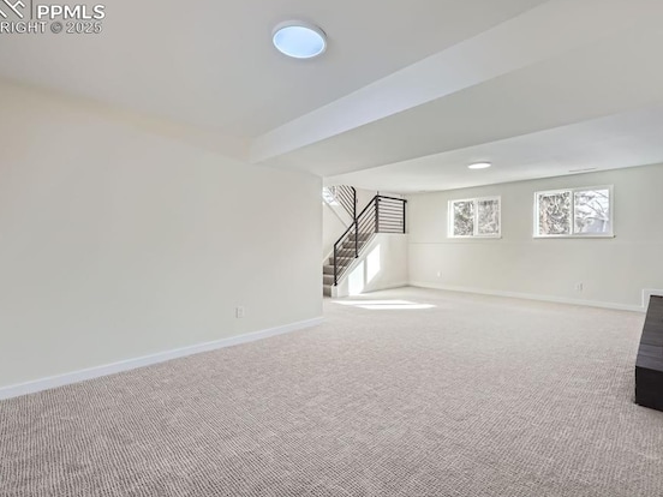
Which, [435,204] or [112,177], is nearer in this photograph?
[112,177]

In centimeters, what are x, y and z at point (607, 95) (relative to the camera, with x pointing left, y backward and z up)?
(-176, -211, 97)

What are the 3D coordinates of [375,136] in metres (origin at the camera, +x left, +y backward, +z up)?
(-0.38, -2.91, 0.97)

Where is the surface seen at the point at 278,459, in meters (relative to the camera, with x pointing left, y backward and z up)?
(0.28, -1.81, -1.11)

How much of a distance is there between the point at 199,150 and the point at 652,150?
5.62 metres

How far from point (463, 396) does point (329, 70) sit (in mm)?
2520

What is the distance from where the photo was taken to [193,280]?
11.6 ft

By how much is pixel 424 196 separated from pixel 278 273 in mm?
5410

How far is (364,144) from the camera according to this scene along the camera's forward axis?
3166mm

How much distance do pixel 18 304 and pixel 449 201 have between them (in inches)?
300

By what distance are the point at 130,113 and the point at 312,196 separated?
2261 millimetres

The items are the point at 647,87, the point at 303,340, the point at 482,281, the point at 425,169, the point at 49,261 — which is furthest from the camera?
the point at 482,281

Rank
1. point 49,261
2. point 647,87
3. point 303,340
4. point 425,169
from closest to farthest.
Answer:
1. point 647,87
2. point 49,261
3. point 303,340
4. point 425,169

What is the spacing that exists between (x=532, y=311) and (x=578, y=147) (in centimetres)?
261

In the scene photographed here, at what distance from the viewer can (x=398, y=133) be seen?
2840mm

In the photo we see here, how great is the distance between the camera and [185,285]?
3.47m

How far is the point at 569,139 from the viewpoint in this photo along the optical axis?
391 cm

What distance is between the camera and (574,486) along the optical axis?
156 centimetres

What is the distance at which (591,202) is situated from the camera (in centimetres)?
585

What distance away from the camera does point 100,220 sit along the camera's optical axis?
2942 mm

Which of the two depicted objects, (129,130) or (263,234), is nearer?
(129,130)

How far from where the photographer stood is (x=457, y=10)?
1.73m

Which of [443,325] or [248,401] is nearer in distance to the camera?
[248,401]
